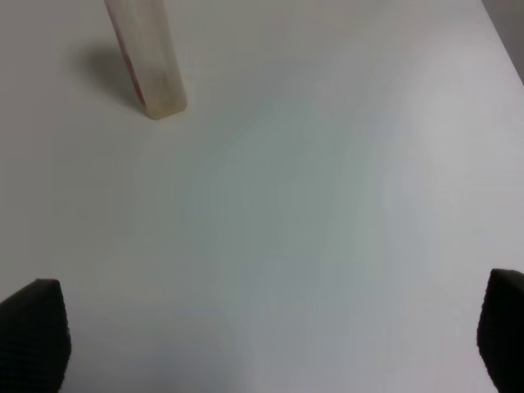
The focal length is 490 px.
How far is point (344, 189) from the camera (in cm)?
46.6
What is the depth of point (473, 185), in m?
0.467
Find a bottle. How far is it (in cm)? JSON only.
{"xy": [141, 24], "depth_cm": 41.3}
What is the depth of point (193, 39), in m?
0.608
